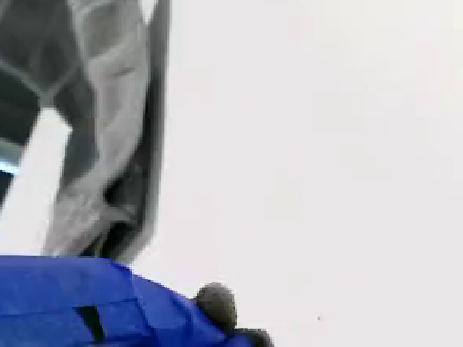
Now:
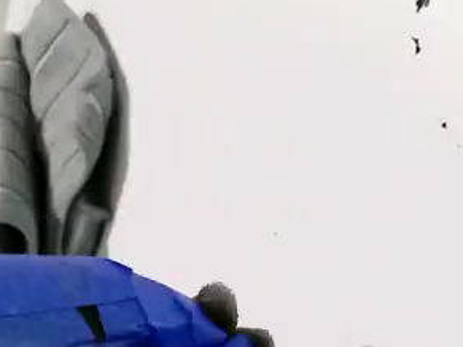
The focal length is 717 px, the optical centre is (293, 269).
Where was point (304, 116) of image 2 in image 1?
[370, 213]
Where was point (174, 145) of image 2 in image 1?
[230, 194]
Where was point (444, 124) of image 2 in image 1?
out of view
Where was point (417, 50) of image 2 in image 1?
out of view
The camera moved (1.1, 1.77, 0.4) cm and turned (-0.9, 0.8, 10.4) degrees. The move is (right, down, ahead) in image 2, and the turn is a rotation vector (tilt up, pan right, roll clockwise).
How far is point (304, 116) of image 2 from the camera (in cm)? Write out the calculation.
Match in image 1: (370, 213)
Lens distortion: small
Without the rotation = (370, 213) rotated by (0.9, -0.8, -10.4) degrees = (348, 190)
Disparity in y = 190 - 116 = 74 px
Pixels from centre = 190 - 269 = -79 px
Depth = (focal length · move down - pixels from centre · move ahead) / disparity = (717 · 1.77 - (-79) · 0.4) / 74 = (1269.09 - (-31.6)) / 74 = 1300.69 / 74 = 17.6 cm
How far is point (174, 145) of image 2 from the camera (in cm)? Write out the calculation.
Match in image 1: (230, 194)
Lens distortion: small
Without the rotation = (230, 194) rotated by (0.9, -0.8, -10.4) degrees = (206, 196)
Disparity in y = 196 - 145 = 51 px
Pixels from centre = 196 - 269 = -73 px
Depth = (focal length · move down - pixels from centre · move ahead) / disparity = (717 · 1.77 - (-73) · 0.4) / 51 = (1269.09 - (-29.2)) / 51 = 1298.29 / 51 = 25.5 cm
